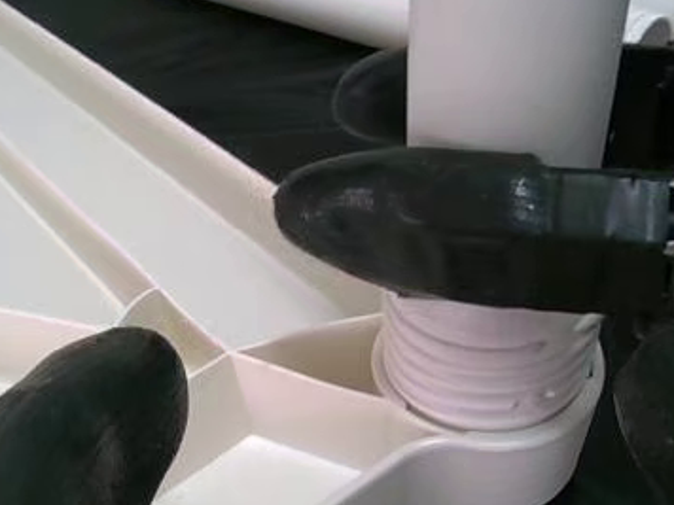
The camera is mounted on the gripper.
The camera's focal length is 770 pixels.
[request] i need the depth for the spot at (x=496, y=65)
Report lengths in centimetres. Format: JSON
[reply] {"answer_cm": 12.4}
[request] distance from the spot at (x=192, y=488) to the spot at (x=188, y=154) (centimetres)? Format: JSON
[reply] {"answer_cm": 13.2}
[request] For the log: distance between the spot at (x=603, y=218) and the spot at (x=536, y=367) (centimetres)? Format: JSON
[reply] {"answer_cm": 4.7}
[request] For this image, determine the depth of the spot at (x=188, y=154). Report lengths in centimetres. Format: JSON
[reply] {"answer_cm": 26.8}
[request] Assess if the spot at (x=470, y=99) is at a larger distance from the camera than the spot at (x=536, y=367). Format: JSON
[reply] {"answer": false}
